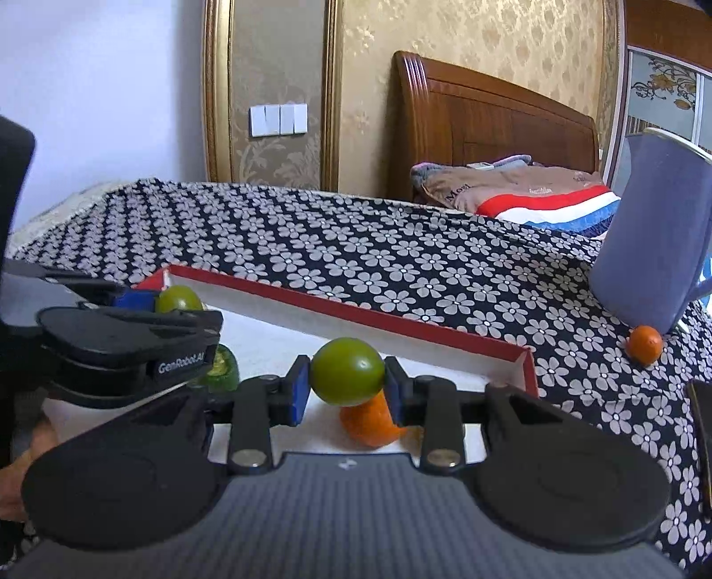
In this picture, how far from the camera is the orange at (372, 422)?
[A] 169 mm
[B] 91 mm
A
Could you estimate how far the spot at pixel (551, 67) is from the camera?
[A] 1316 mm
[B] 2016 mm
A
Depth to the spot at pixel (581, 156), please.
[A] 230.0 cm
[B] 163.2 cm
B
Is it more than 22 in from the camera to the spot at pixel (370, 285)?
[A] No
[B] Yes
A
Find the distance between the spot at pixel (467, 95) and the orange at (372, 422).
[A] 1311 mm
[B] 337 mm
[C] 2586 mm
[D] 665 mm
A
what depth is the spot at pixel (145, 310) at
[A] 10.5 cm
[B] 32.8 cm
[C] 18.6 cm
C
